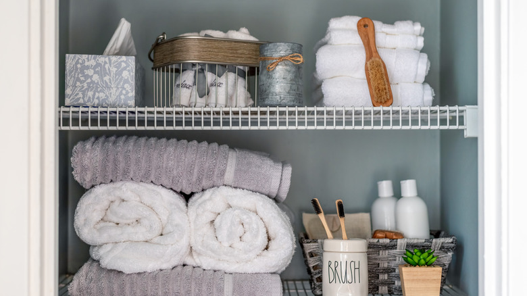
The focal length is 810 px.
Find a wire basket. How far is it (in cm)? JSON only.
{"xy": [204, 72], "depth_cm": 130.4}
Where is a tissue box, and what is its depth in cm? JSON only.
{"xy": [104, 81], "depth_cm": 125.2}
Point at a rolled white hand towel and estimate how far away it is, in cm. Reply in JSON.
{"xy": [361, 92], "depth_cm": 129.9}
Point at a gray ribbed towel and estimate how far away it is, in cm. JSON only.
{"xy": [178, 166], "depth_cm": 127.8}
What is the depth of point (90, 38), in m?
1.482
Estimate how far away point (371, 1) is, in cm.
151.0
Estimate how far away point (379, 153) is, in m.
1.500
